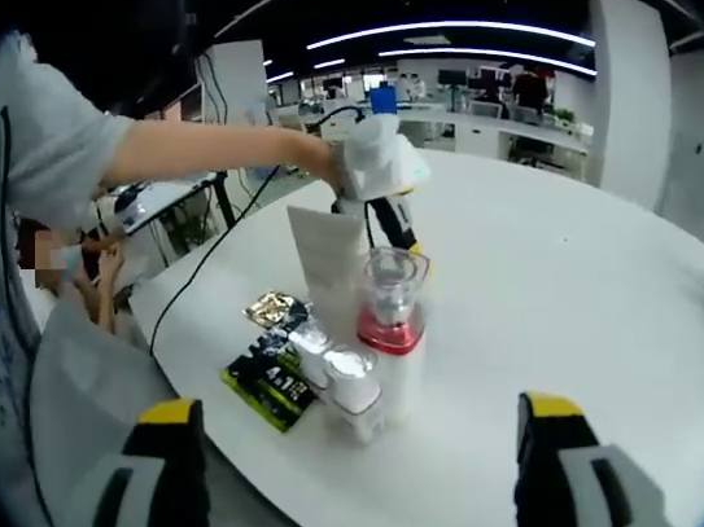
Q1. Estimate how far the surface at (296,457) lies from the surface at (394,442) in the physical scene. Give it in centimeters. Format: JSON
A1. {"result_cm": 9.0}

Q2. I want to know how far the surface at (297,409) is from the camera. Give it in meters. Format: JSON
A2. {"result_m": 0.234}

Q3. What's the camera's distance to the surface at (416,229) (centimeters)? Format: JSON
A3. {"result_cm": 49.7}

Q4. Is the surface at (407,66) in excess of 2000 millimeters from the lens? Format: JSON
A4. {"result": true}

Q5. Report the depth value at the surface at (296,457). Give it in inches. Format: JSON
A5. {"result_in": 7.7}

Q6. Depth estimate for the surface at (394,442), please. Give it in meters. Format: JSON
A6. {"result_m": 0.200}

